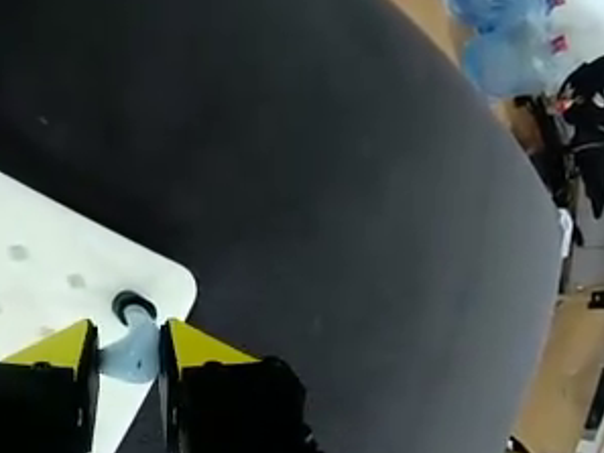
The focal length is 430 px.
Tell me the distance from the viewpoint to the spot at 470,5.

1.561 m, roughly.

Tell me the distance from the viewpoint to the spot at 167,189.

0.141 m, roughly.

Tell me the distance from the viewpoint to the spot at 389,242.

0.206 m, roughly.

Tell me the distance from the viewpoint to the spot at 226,309.

0.155 m, roughly.

